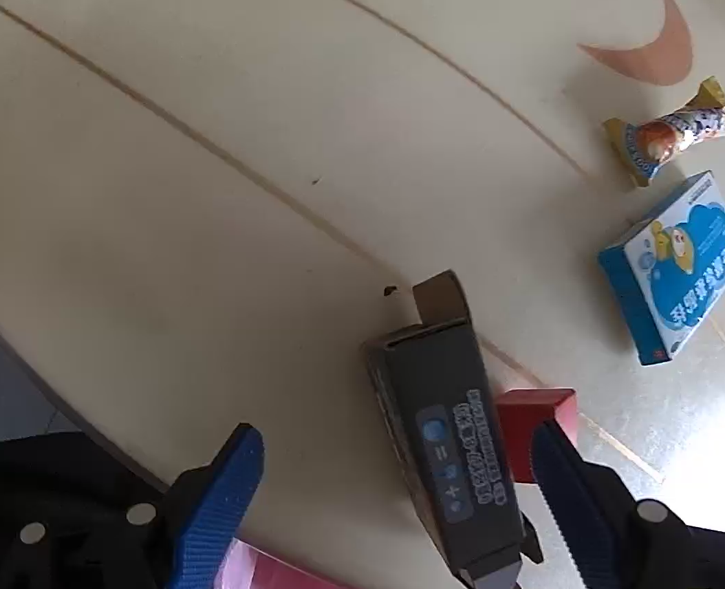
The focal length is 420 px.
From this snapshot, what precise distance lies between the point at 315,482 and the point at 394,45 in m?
0.19

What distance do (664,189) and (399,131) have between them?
15.9 cm

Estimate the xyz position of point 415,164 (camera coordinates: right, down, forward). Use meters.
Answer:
(0.021, -0.053, 0.167)

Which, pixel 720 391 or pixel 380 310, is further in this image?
pixel 720 391

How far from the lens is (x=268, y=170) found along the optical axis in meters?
0.16

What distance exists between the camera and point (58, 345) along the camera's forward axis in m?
0.14

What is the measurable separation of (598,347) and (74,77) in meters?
0.28

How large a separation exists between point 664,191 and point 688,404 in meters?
0.12

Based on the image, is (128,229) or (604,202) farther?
(604,202)

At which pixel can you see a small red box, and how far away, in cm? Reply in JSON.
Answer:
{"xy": [518, 436], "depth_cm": 12.9}

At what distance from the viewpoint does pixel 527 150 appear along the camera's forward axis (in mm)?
177

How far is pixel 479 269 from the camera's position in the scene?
16.7 cm

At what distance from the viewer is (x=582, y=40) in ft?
0.64

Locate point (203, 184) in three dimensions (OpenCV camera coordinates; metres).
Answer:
(-0.062, -0.043, 0.153)

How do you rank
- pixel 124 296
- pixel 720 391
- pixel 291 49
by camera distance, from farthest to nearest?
pixel 720 391
pixel 291 49
pixel 124 296

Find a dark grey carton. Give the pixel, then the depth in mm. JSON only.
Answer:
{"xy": [448, 428], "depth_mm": 103}

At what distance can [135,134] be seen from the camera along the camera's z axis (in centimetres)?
15.0

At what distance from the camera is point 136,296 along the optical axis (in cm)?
14.4

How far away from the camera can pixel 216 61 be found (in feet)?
0.52
